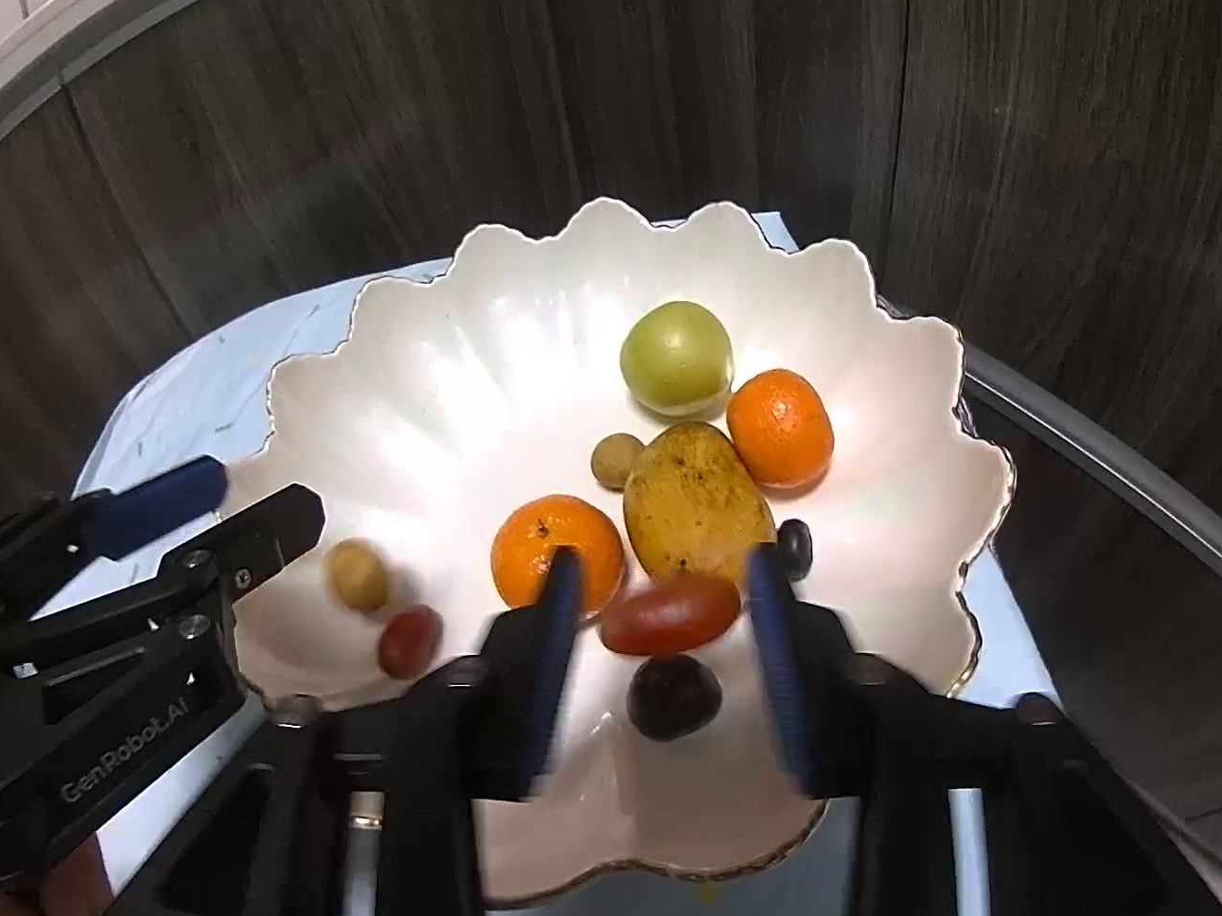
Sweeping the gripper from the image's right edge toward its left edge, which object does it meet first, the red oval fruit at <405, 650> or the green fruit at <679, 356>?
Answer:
the green fruit
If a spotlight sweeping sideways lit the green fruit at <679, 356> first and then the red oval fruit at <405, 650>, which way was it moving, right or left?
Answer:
left
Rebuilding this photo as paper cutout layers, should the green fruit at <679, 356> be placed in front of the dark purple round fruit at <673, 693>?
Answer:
no
